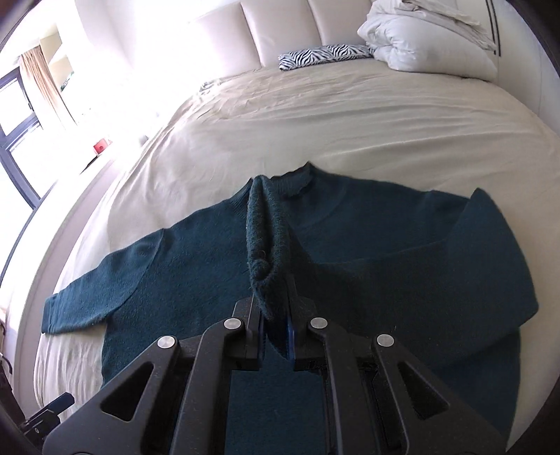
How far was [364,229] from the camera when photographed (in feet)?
0.758

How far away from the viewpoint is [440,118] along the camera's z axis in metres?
0.336

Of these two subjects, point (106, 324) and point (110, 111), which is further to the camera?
point (110, 111)

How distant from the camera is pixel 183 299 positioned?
9.22 inches

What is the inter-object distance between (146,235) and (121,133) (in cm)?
203.2

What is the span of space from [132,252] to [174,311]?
171mm

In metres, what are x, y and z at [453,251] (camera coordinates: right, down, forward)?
(0.194, 0.027, 0.179)

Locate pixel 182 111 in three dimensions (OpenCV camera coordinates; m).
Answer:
(-0.506, -0.623, 0.973)

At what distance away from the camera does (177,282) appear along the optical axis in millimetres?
252

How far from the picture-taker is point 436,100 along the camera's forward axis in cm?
38.7

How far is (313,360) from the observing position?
0.212 feet

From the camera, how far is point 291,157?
374 mm

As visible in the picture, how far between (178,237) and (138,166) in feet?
1.657

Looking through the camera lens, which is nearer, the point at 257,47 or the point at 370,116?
the point at 370,116

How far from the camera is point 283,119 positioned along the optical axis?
506 mm

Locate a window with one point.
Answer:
(13,116)

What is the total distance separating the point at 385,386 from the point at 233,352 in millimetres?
53

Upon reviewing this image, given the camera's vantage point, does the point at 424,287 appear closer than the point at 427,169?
Yes

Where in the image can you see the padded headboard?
(280, 31)
